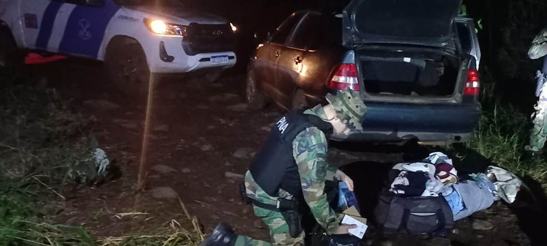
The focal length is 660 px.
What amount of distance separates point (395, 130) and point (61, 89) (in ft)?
16.2

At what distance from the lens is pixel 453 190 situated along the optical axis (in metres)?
5.08

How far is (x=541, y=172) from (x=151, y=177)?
3526mm

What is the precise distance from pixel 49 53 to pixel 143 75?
2199 millimetres

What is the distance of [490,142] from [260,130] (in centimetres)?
252

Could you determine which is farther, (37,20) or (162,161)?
(37,20)

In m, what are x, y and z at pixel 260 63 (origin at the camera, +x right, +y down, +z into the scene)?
(-0.15, -0.71, 7.83)

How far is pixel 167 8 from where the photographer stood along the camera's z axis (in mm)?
9072

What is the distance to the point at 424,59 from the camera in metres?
6.18

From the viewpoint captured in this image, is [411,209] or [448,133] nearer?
[411,209]

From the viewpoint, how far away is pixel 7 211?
449cm

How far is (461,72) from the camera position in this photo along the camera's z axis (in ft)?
19.7

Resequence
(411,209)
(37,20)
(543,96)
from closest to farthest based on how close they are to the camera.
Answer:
1. (411,209)
2. (543,96)
3. (37,20)

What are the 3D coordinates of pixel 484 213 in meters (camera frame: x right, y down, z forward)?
(1.74, 0.75, 5.37)

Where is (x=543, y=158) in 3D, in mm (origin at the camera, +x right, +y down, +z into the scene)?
(2579, 339, 6220)

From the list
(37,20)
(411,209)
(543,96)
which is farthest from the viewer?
(37,20)

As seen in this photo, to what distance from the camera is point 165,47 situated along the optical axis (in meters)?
8.33

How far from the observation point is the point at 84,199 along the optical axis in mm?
5119

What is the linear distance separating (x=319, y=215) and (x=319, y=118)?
63cm

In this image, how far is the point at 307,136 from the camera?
12.8 ft

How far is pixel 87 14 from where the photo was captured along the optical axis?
8.94m

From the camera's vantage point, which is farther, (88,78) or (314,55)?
(88,78)

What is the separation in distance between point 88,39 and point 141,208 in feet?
15.0
